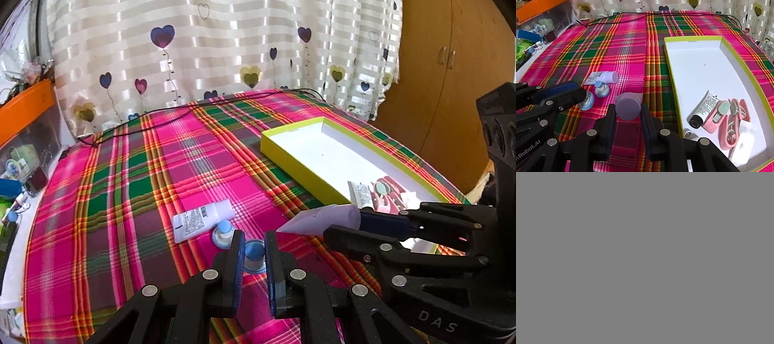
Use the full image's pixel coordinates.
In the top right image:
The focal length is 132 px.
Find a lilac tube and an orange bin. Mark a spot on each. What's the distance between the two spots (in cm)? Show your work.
Lilac tube: pixel (628, 106), depth ≈ 11.3 cm
Orange bin: pixel (541, 4), depth ≈ 42.0 cm
Offset in the image plane ≈ 49.7 cm
Depth offset = 42.0 − 11.3 = 30.7 cm
Distance = √(offset in the image plane² + depth offset²) = √(49.7² + 30.7²) = 58.4 cm
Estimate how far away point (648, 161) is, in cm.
13.5
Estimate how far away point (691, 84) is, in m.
0.207
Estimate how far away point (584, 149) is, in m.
0.063
